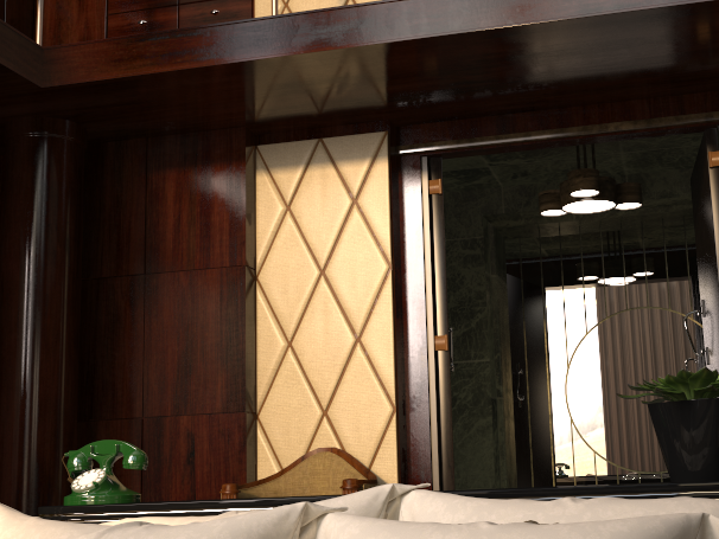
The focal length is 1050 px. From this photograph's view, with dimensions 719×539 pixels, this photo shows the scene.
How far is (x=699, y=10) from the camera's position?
11.4 ft

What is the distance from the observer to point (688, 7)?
3.45 meters

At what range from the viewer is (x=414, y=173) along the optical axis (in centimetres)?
453

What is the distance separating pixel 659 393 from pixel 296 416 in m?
2.59

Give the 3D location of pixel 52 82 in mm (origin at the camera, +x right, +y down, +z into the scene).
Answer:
(-1156, -710, 4106)

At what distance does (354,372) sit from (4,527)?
292cm

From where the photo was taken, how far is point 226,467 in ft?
14.1

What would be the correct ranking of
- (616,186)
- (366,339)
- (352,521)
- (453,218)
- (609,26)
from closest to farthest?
1. (352,521)
2. (609,26)
3. (366,339)
4. (616,186)
5. (453,218)

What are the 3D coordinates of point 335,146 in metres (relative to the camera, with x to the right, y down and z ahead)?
(-0.10, -0.53, 4.52)

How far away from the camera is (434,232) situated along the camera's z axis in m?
4.50

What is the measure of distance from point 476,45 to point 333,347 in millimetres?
1380

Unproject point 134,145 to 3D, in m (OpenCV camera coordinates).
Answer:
(-0.98, -0.54, 4.70)

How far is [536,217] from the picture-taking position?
19.5 feet

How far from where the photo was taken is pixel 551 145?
443 centimetres

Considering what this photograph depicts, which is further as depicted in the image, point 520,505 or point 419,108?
point 419,108

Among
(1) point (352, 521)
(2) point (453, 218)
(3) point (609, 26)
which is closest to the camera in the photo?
(1) point (352, 521)

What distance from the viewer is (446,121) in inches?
178

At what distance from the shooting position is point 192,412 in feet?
14.4

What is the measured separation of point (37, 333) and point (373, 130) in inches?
62.7

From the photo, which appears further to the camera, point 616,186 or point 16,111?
point 616,186

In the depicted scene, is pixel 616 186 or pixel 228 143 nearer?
pixel 228 143

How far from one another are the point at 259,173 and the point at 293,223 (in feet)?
0.93

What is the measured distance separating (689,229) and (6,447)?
12.4 feet
